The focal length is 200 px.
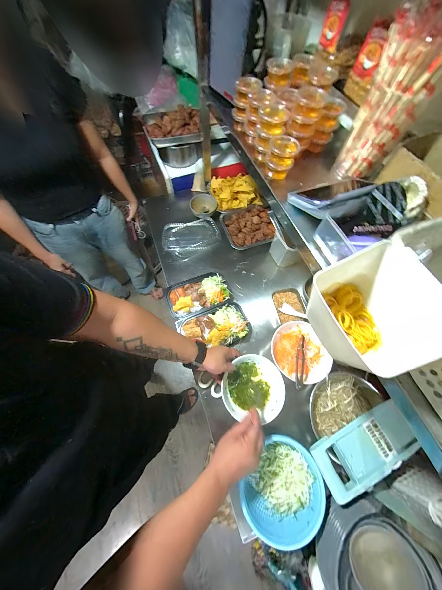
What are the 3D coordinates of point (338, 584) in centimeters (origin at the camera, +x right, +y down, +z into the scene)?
(23.4, 57.6, 39.3)

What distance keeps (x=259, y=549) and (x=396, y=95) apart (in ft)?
4.758

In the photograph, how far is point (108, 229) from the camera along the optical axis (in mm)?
868

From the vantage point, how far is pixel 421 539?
33.5 cm

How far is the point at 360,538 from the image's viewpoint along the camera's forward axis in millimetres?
414

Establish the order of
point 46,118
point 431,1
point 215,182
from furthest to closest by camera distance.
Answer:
point 215,182
point 46,118
point 431,1

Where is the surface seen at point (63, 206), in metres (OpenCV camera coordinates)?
(-0.565, -0.316, 0.707)

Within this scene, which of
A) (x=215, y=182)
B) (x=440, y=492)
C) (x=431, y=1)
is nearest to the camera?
(x=431, y=1)

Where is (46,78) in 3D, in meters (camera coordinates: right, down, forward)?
(-0.451, -0.559, 0.509)

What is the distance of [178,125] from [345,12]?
0.608 metres

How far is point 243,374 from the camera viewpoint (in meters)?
0.590

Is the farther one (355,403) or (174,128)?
(174,128)

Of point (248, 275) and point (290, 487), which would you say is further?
point (248, 275)

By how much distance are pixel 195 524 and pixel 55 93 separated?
1.054m

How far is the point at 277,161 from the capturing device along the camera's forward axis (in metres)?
0.417

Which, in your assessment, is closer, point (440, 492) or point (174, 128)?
point (440, 492)

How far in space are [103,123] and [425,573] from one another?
1.929 meters

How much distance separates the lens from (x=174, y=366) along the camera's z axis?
4.554 feet

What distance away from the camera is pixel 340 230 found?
34.2 centimetres

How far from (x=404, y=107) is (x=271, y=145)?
0.213 metres

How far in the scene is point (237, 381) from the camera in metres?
0.585

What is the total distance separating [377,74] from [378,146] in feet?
0.336

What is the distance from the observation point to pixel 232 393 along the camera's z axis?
576 mm
